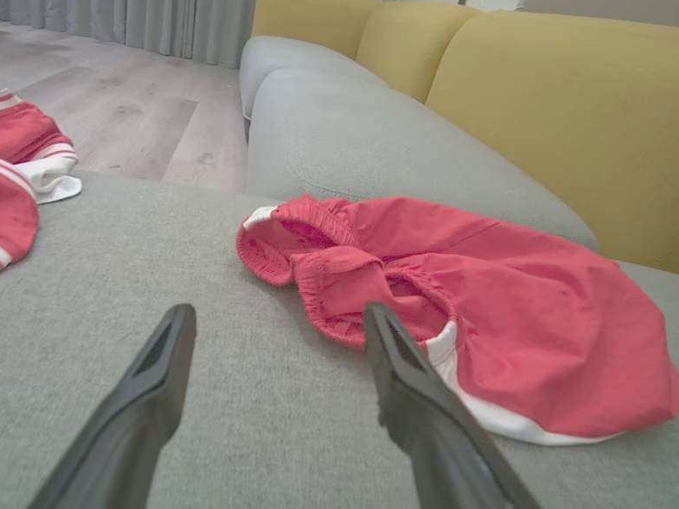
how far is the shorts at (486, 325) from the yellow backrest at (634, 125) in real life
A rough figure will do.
75 cm

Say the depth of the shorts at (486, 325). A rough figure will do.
26 cm

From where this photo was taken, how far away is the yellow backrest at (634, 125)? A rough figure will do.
82 cm

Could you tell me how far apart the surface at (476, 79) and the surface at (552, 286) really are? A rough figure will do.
125 cm

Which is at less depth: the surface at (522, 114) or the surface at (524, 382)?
the surface at (524, 382)

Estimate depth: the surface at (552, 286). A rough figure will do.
28 cm

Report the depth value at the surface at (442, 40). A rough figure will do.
164 cm

